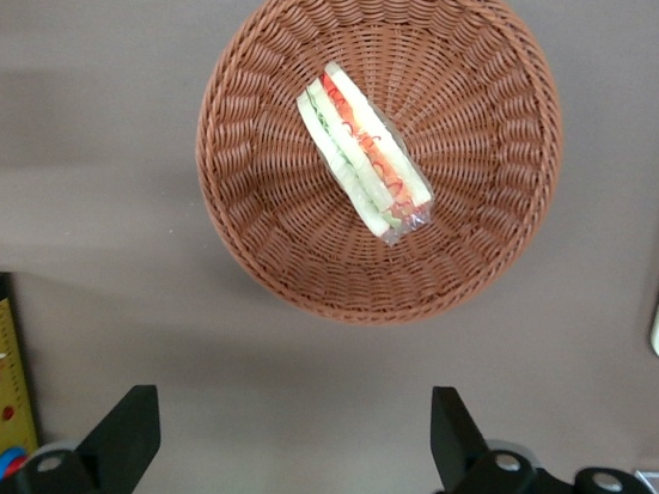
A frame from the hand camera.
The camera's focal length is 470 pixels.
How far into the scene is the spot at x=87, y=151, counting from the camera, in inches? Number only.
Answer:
17.0
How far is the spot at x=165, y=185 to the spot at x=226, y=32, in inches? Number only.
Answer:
5.9
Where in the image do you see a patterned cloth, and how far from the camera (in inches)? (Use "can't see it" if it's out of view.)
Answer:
can't see it
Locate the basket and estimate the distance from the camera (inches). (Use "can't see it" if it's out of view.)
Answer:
x=474, y=238, 16.6 inches
